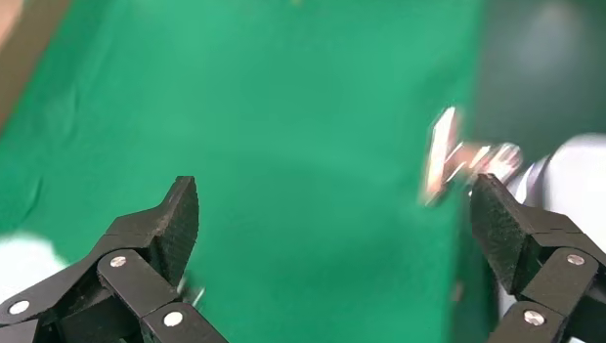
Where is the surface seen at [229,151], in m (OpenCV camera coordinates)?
(-0.064, -0.017, 0.368)

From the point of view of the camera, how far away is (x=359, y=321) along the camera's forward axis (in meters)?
0.324

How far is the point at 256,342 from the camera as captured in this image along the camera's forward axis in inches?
12.62

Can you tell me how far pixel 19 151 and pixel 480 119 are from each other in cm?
40.8

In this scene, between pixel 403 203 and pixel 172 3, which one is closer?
pixel 403 203

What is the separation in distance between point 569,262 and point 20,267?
37.9cm

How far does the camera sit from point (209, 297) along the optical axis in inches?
13.05

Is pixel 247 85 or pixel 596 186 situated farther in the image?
pixel 247 85

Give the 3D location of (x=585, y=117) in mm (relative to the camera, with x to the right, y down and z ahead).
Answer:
(259, -49, 383)

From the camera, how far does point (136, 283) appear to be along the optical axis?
0.317 ft

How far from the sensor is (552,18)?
1.365 feet

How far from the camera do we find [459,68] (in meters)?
0.387

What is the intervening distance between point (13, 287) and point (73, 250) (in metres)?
0.052

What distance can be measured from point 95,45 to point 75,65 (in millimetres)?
27

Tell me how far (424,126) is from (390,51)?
81mm

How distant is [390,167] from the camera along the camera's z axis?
36.0 cm

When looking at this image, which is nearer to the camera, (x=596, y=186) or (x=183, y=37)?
(x=596, y=186)

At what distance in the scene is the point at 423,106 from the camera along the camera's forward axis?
0.377 meters

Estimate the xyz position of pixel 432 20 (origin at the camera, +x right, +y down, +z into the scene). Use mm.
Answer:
(125, -146, 405)

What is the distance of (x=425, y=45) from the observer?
0.396 m

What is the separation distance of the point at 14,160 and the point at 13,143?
1.7 cm
